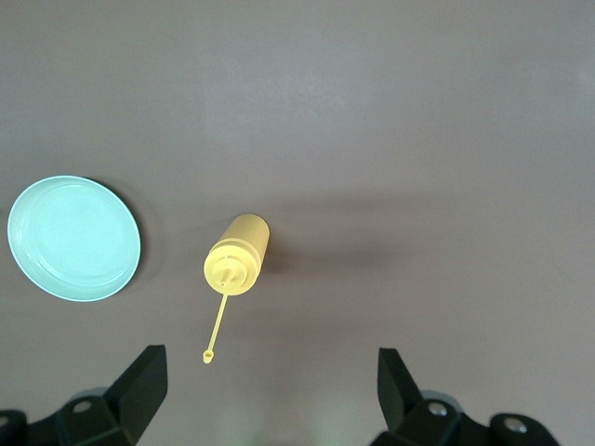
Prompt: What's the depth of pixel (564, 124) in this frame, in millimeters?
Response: Close to 529 mm.

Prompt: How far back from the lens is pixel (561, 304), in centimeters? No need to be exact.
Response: I'd say 60 cm.

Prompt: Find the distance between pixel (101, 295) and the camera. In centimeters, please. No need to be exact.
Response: Somewhere near 57 cm.

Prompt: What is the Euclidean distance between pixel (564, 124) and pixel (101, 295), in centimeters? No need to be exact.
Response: It's about 75 cm.

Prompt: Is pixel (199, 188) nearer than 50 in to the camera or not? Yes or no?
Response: yes

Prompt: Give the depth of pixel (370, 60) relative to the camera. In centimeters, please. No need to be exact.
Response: Looks like 51 cm.

